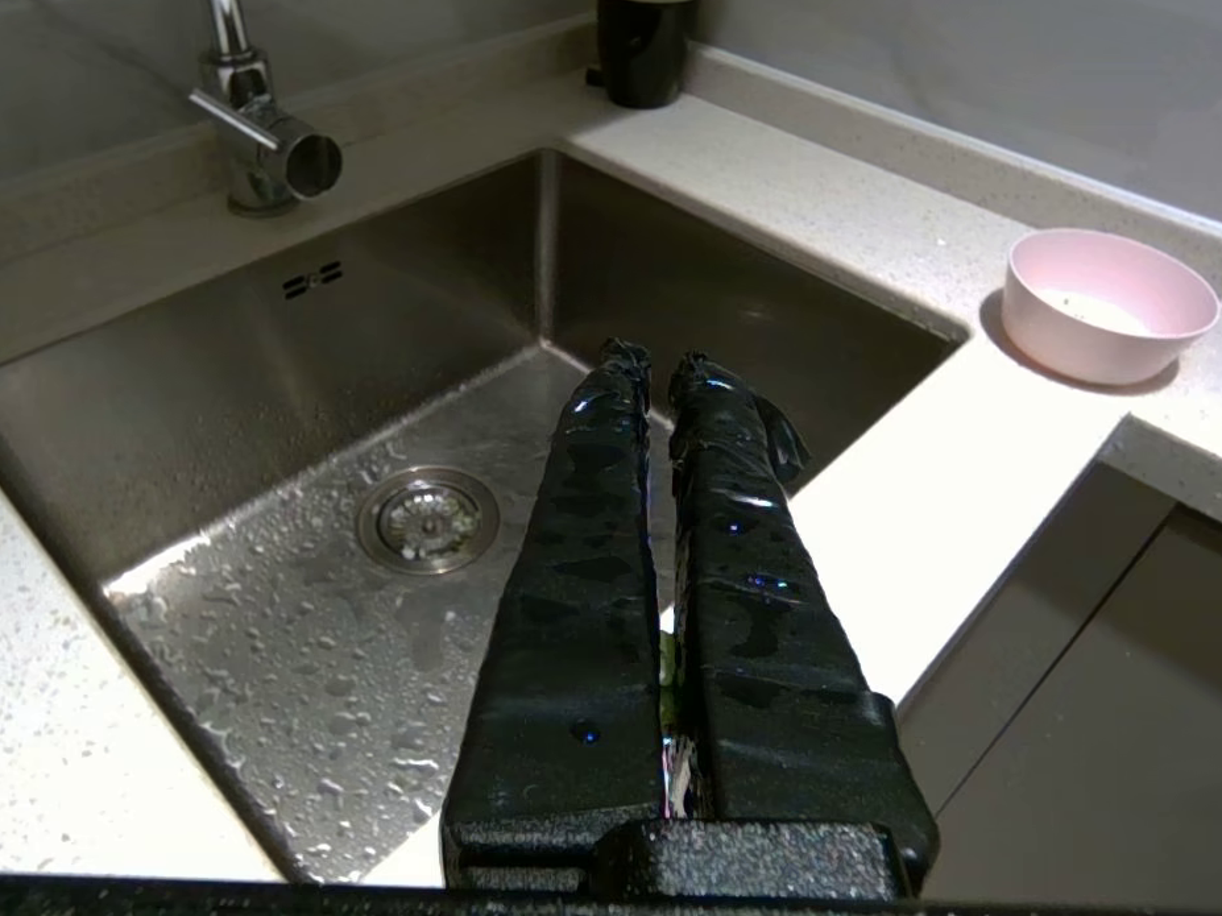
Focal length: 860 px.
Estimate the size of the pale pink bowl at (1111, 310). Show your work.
True size: about 11.9 cm
Edges: (1006, 287), (1207, 332)
Size in the image = sqrt((1207 - 1006)^2 + (332 - 287)^2) = 206 px
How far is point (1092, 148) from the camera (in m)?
0.614
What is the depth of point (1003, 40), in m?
0.621
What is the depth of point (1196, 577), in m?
0.532
